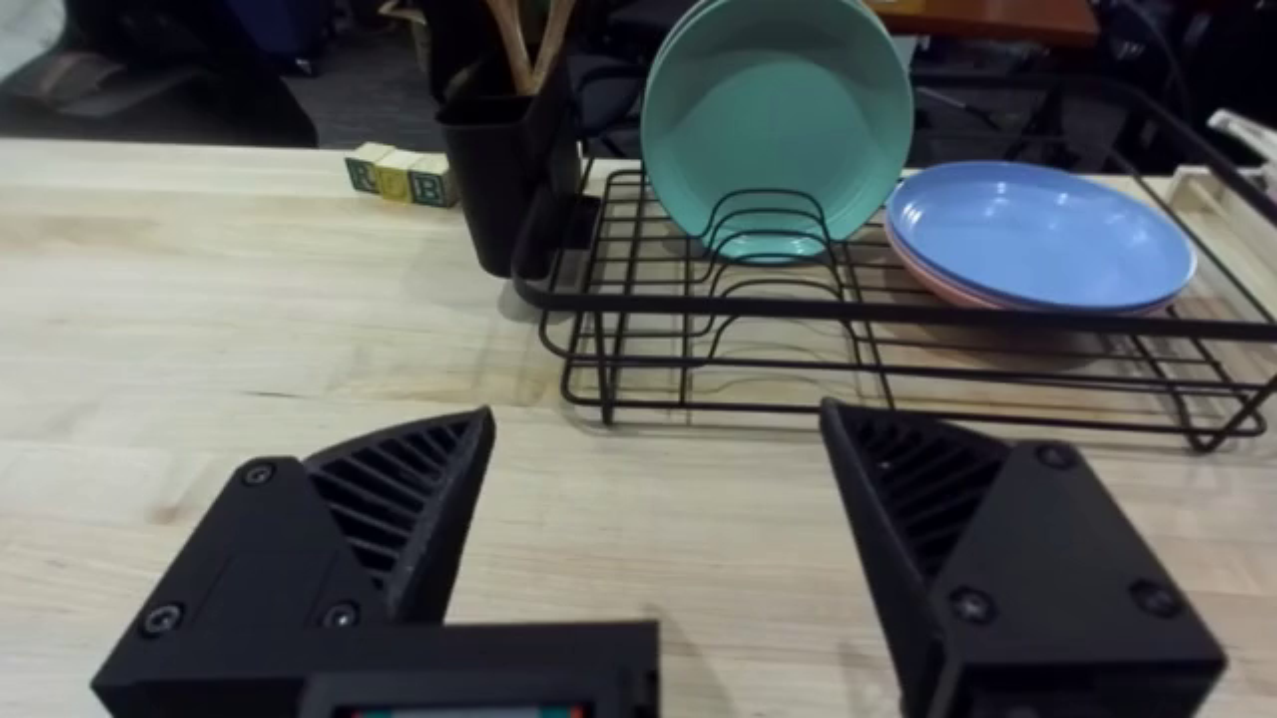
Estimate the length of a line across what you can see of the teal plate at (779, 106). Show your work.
True size ~ 17.7 cm
Edge pixels: (643, 131), (910, 131)
Size in pixels = 910 - 643 = 267 px
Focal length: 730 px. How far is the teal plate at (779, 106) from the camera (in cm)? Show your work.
Depth = focal length * true size / size in pixels = 730 * 17.7 / 267 = 48.4 cm
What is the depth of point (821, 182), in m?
0.502
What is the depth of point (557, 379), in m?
0.426
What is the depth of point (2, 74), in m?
1.134
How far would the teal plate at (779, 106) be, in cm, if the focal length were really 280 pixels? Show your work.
Depth = focal length * true size / size in pixels = 280 * 17.7 / 267 = 18.6 cm
